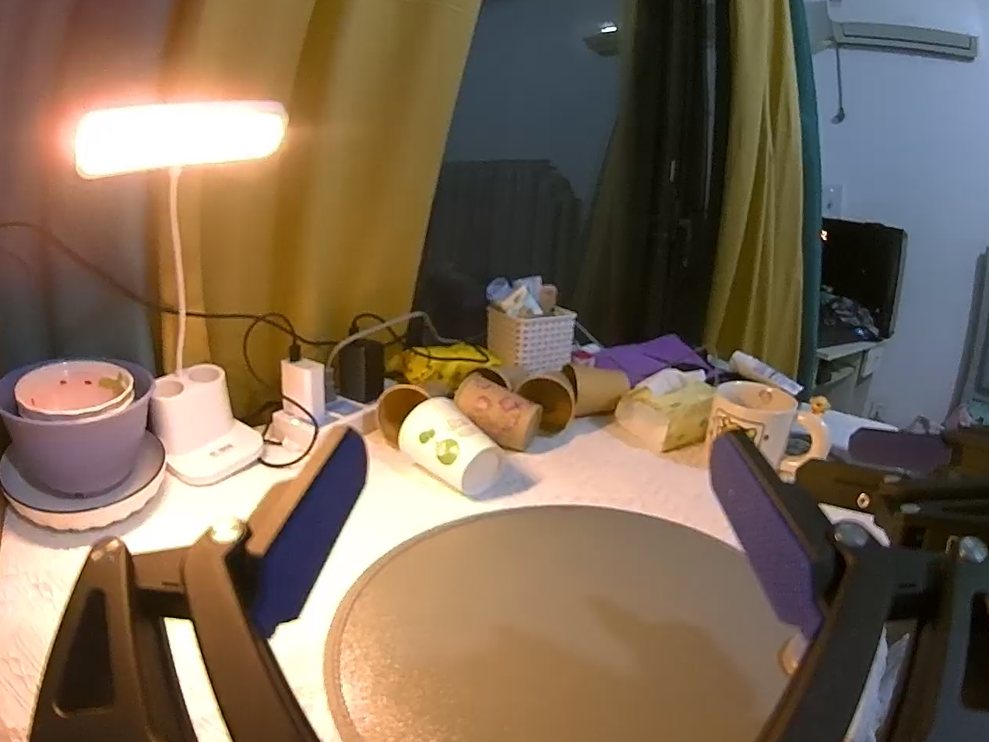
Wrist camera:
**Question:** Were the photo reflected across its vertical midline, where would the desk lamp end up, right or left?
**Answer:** Right.

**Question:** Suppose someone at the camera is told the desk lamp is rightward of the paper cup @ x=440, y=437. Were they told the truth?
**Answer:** No.

